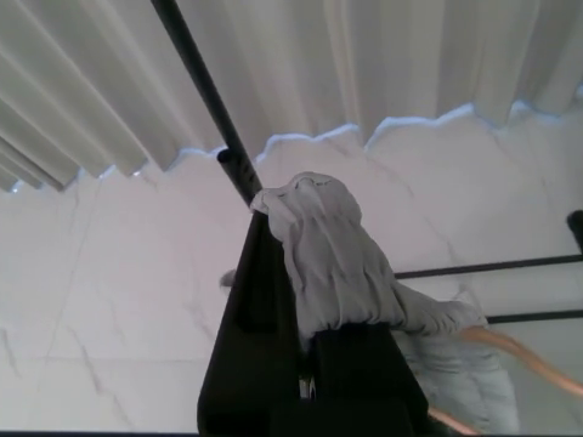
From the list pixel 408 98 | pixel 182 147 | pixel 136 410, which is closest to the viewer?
pixel 136 410

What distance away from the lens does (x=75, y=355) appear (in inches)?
49.74

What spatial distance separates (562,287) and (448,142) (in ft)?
1.775

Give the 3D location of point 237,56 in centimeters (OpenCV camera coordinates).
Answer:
(-16.5, -49.6, 118.7)

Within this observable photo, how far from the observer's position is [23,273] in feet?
4.847

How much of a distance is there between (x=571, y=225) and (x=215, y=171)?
3.710ft

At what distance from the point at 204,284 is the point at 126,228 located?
1.420 feet

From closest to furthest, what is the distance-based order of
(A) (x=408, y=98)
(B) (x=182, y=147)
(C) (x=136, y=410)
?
(C) (x=136, y=410) → (A) (x=408, y=98) → (B) (x=182, y=147)

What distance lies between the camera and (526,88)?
124.6 centimetres

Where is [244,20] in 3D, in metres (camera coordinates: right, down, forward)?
(-0.131, -0.556, 1.087)

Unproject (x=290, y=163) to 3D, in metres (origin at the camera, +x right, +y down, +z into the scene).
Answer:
(-0.004, -0.203, 1.454)

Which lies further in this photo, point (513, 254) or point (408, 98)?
point (408, 98)

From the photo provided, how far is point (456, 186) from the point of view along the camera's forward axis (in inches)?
49.98

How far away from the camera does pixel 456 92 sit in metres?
1.300

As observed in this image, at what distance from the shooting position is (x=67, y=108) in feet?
4.173

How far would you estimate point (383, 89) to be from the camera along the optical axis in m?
1.273

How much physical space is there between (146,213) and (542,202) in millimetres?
1315

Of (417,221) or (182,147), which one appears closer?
(417,221)

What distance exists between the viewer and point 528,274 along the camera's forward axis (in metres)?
1.100

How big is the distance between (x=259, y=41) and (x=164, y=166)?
66.4 cm

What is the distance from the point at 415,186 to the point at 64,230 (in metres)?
1.364

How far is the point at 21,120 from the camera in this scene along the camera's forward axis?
1.356m

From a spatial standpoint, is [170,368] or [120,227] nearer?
[170,368]
